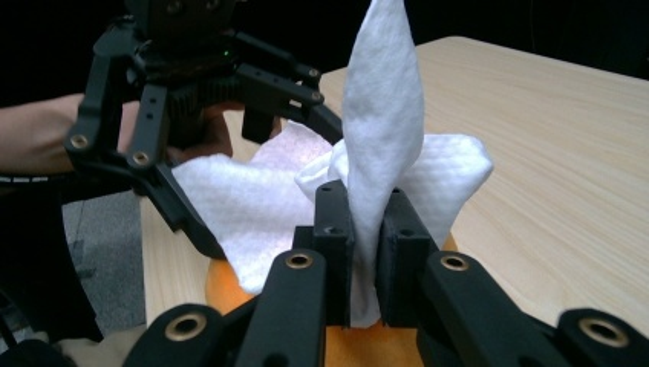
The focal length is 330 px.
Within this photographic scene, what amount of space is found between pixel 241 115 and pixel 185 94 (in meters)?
0.33

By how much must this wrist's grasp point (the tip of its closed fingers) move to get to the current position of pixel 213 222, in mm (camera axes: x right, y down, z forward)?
(-52, 9, 19)

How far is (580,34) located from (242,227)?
5.523ft

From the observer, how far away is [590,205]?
26.4 centimetres

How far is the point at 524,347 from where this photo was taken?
45 millimetres

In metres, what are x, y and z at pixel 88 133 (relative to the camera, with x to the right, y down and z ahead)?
(-0.099, -0.021, 0.138)

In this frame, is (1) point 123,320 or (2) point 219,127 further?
(1) point 123,320

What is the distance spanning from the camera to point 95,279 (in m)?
1.19

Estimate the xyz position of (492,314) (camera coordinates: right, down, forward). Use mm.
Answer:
(26, 21, 52)

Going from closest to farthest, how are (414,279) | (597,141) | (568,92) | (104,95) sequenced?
1. (414,279)
2. (104,95)
3. (597,141)
4. (568,92)

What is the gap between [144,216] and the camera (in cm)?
33.0

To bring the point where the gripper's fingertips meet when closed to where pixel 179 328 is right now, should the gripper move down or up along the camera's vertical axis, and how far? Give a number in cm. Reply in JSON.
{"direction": "down", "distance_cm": 1.8}

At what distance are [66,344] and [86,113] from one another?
298mm

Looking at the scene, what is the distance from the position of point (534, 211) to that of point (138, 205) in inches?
63.21

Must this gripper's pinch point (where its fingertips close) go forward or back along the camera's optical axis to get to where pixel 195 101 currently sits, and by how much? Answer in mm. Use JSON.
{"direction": "forward", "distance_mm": 64}

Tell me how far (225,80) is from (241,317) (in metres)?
0.15

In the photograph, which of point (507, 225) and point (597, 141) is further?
point (597, 141)

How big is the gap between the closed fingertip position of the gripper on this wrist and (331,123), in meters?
0.08

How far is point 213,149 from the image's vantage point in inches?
8.10

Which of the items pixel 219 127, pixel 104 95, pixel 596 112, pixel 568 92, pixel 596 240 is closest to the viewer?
pixel 104 95

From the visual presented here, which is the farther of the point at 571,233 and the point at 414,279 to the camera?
the point at 571,233

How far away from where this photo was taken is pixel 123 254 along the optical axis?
1.27 meters

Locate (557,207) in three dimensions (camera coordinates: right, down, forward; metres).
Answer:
(0.189, 0.019, 0.268)

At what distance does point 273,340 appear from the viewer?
0.05m

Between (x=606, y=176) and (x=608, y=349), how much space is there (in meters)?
0.32

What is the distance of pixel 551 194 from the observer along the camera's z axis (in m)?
0.28

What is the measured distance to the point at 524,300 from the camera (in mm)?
210
